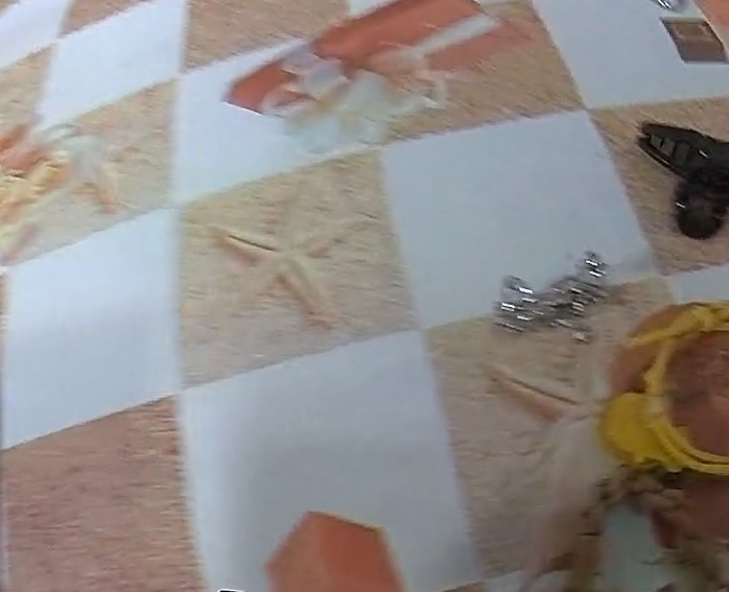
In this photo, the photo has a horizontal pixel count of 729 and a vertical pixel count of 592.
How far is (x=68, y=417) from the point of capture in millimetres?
171

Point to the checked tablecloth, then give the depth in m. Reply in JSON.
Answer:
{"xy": [498, 197], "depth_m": 0.179}

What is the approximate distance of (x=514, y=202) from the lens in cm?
17.8

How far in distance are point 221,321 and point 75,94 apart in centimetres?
13.9

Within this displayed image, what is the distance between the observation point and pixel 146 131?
0.718ft

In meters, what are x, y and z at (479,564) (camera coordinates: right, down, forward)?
(0.025, 0.060, 0.134)

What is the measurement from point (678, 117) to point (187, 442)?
6.93 inches

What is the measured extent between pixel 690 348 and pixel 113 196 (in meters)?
0.184

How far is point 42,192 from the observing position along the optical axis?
21.6cm

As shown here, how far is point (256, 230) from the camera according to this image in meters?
0.188

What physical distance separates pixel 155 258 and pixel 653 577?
163 millimetres

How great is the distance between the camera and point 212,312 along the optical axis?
177 mm

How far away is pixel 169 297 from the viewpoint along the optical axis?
0.600 feet

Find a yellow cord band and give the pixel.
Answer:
(715, 395)

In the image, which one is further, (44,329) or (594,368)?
(44,329)

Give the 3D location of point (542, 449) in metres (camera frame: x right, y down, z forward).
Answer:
(0.042, 0.036, 0.144)

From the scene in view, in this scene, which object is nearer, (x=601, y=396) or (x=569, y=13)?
(x=601, y=396)

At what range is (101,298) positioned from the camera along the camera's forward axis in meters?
0.188

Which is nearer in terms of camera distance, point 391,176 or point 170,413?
point 170,413
